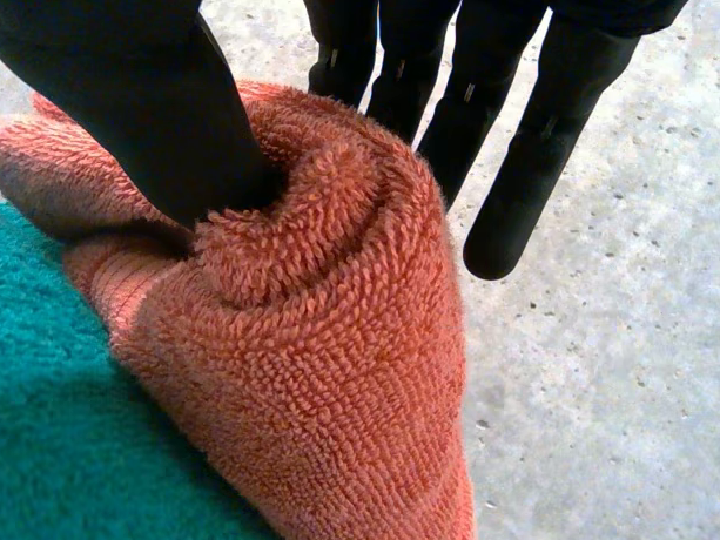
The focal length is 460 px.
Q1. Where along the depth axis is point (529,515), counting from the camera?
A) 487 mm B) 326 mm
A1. A) 487 mm

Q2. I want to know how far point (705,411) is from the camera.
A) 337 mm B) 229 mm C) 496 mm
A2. C) 496 mm

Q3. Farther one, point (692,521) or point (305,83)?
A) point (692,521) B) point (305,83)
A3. B) point (305,83)

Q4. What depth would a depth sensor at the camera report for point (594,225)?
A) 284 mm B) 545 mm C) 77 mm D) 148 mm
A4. B) 545 mm

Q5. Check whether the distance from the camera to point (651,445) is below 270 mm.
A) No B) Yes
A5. A) No

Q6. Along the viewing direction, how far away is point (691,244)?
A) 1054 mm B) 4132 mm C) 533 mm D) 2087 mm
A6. C) 533 mm

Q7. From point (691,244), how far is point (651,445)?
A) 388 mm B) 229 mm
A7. B) 229 mm

